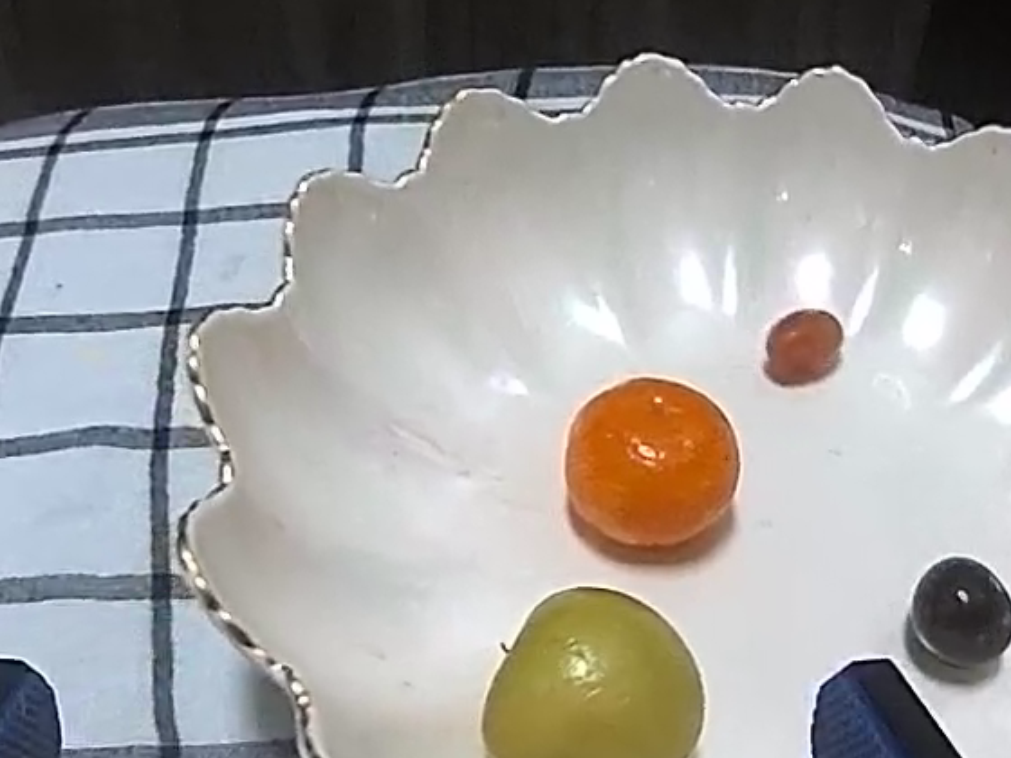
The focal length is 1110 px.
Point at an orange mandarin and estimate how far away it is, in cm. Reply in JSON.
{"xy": [652, 466], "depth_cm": 26.8}
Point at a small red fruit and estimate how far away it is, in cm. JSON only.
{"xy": [804, 347], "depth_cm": 32.4}
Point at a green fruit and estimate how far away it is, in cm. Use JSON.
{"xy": [593, 702], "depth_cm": 21.1}
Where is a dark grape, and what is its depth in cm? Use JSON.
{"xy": [963, 616], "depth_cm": 24.8}
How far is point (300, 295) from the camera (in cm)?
29.1
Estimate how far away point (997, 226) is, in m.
0.32
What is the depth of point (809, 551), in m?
0.29
